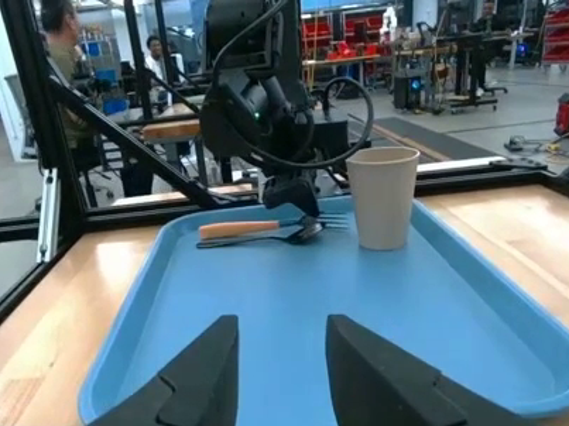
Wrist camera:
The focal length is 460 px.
Operator: In terms of the image's left and right, which way does the tray at (425, 291) go to reach the orange-handled fork at (222, 230)?
Robot: left
Operator: Would the cup at (381, 168) be too wide for fingers opened to 0.03 m? Answer yes or no.
Robot: yes
Operator: right or left: to end up in the horizontal centre of the frame, which way does the cup at (381, 168) move?
Robot: left
Operator: Image-space vertical direction needed to move the cup at (381, 168) onto the tray at (425, 291): up or down?
Robot: down
